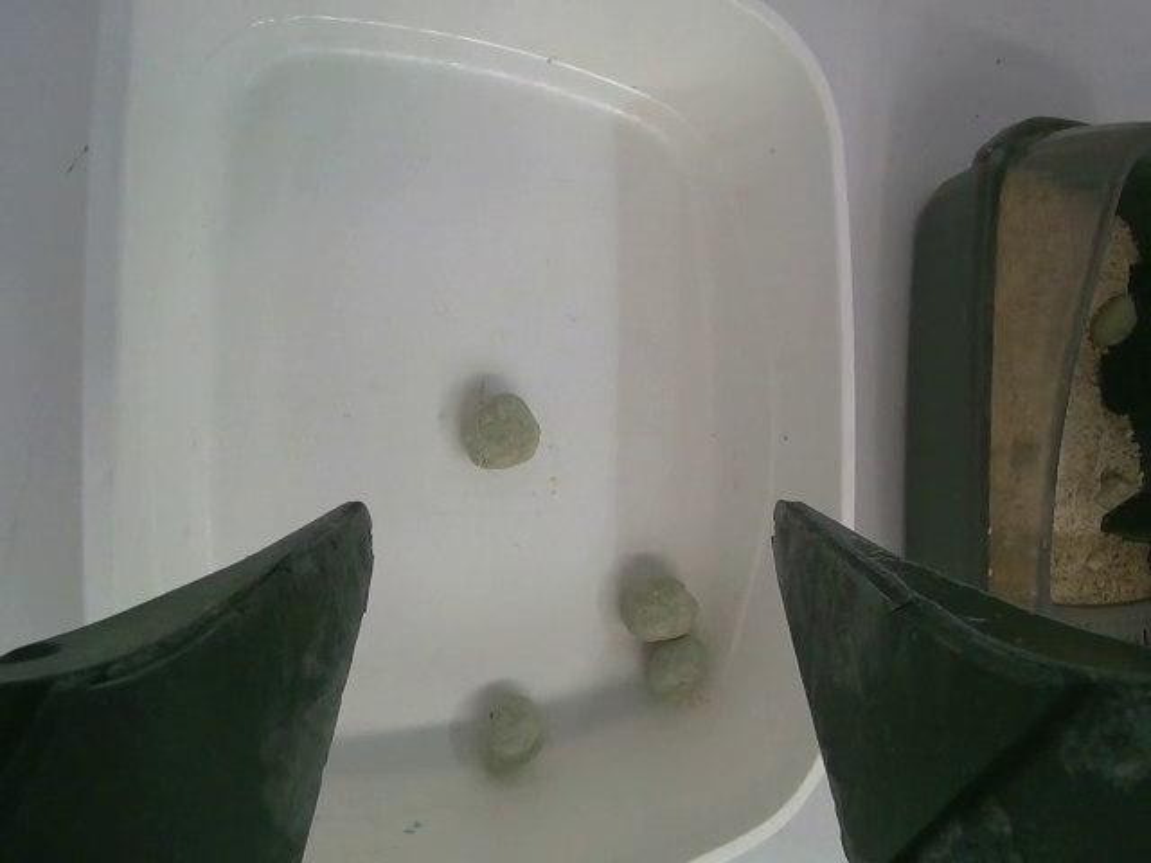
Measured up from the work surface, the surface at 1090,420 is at 1.7cm.
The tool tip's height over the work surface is 16.6cm.
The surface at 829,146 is 7.9cm above the work surface.
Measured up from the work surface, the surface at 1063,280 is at 9.1cm.
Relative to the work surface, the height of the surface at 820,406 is 6.8cm.
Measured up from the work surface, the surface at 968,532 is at 5.4cm.
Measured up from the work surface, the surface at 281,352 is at 0.0cm.
